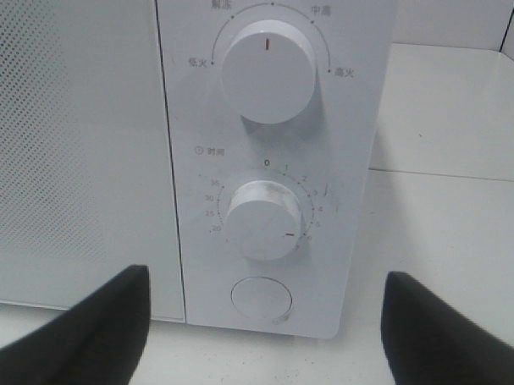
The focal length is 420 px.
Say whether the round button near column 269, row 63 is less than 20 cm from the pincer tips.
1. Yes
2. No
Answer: 1
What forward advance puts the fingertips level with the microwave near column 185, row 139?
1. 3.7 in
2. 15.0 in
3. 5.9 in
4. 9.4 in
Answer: 1
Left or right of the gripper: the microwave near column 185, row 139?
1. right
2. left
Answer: 2
